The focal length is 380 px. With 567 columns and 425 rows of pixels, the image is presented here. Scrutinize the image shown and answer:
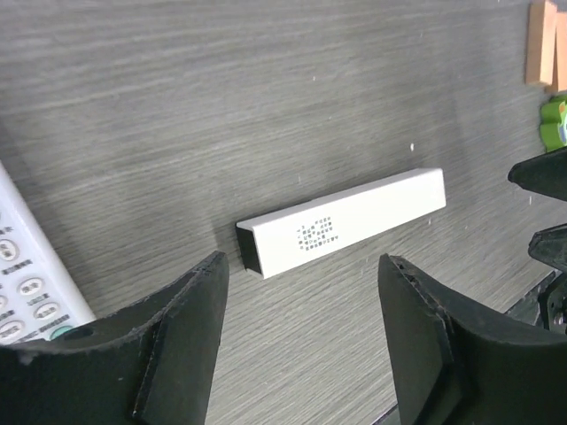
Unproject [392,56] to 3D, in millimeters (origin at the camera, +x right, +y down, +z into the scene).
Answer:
(78, -111, 265)

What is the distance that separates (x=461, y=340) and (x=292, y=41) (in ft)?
0.660

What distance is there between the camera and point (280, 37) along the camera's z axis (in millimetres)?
221

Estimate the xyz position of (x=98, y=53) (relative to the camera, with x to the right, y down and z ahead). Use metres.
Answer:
(-0.082, -0.071, 0.178)

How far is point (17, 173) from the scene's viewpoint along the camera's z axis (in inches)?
6.58

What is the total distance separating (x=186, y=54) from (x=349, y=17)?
11.3cm

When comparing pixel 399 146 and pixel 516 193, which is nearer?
pixel 399 146

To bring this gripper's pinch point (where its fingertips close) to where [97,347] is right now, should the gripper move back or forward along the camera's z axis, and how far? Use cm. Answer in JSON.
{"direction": "back", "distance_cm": 8.9}

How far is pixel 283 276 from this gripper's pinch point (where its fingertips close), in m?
0.088

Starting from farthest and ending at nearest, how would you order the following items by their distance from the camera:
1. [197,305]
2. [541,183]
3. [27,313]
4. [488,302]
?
1. [488,302]
2. [541,183]
3. [27,313]
4. [197,305]

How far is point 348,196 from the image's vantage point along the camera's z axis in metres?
0.226

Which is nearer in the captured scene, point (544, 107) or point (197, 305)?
point (197, 305)

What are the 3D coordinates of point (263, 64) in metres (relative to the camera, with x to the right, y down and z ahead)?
(-0.011, -0.084, 0.217)

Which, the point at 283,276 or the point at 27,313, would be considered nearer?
the point at 27,313

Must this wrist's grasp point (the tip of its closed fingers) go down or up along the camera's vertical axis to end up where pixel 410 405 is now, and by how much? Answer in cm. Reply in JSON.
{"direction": "down", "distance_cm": 3.6}

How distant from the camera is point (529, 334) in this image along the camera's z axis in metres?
0.064

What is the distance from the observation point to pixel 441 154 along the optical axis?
298 millimetres

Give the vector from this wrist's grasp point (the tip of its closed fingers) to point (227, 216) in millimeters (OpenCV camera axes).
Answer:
(-41, -17, 64)

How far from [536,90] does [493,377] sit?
0.406 metres

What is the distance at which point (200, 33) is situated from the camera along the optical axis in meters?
0.199

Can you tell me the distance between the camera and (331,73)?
0.240 m

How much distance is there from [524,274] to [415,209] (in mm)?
211

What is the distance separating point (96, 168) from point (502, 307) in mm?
370

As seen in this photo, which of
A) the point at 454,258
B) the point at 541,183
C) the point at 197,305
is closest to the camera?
the point at 197,305

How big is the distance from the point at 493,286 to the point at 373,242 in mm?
168

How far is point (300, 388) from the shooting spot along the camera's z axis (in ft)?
0.807

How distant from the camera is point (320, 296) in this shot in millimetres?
249
